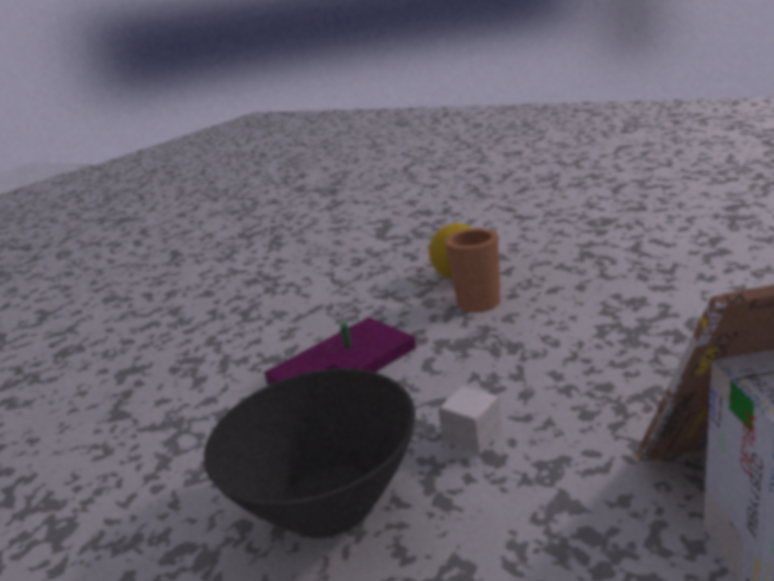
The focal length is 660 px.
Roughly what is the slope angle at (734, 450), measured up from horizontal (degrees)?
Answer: 90
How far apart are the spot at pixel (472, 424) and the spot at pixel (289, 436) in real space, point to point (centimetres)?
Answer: 9
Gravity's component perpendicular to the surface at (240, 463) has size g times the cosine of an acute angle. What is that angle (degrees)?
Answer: 60
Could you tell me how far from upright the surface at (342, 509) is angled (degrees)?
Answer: 28
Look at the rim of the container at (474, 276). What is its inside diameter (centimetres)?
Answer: 3
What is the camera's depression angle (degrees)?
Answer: 25
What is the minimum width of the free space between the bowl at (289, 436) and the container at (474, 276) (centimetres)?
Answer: 14
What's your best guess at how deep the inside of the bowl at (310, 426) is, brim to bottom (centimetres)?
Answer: 4
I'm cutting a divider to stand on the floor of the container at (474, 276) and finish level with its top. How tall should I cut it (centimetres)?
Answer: 4
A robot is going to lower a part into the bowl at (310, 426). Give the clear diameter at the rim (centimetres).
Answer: 9
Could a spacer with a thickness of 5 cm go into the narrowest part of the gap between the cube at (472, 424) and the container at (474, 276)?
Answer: yes
